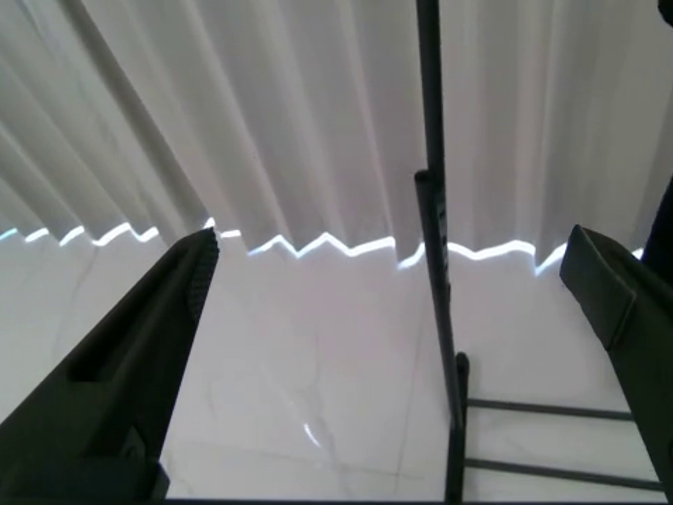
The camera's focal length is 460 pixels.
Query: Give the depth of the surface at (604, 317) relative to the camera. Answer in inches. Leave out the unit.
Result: 7.3
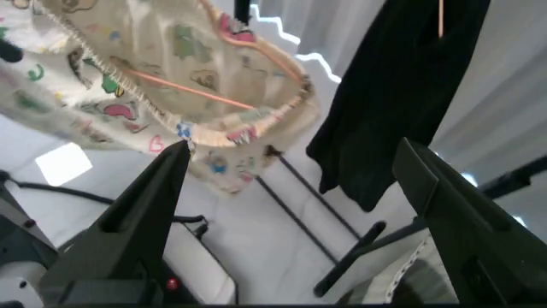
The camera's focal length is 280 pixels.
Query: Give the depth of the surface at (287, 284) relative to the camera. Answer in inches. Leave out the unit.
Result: 39.7
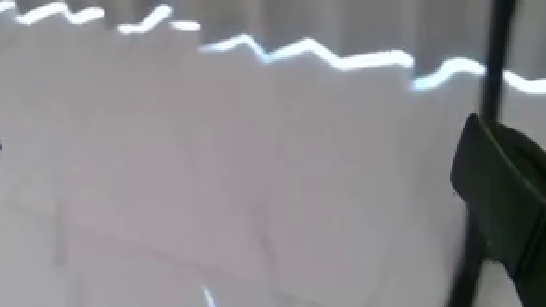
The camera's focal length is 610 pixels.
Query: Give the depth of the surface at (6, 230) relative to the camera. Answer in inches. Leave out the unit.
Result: 44.5
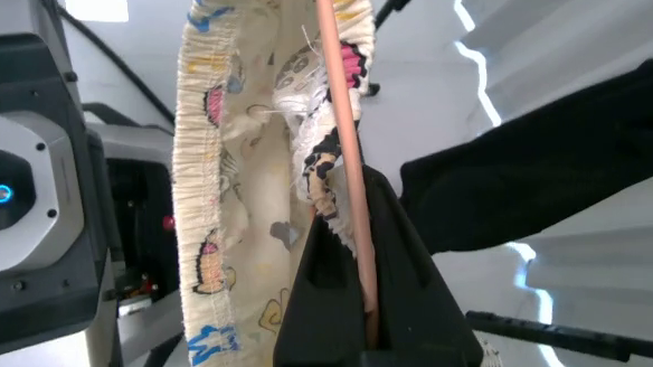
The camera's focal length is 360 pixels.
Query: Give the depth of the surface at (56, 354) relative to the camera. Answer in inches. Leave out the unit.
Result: 10.9
